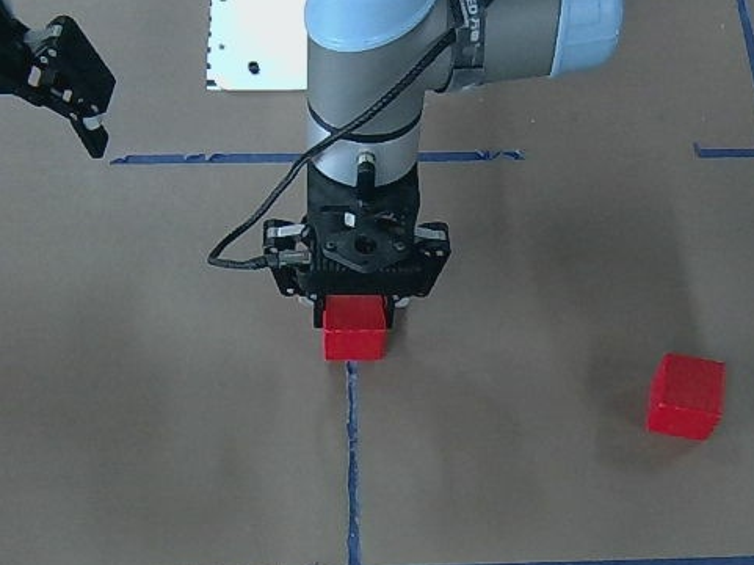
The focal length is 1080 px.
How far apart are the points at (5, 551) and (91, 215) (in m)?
0.315
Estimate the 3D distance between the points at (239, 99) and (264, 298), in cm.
21.7
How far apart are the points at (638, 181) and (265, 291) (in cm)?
36.1
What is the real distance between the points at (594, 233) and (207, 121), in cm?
37.4
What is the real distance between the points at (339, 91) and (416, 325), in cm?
29.5
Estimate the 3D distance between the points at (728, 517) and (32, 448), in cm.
56.1
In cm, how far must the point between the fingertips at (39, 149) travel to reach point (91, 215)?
20.1
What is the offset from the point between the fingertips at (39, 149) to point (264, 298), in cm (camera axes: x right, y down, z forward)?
13.2, 8.2, 16.9
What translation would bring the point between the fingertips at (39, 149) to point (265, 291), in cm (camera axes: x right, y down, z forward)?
13.3, 7.5, 17.2
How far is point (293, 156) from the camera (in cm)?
100.3
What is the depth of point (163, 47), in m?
1.038
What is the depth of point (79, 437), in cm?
87.4
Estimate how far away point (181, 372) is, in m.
0.899
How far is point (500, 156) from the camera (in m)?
1.009
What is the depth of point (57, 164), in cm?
97.8
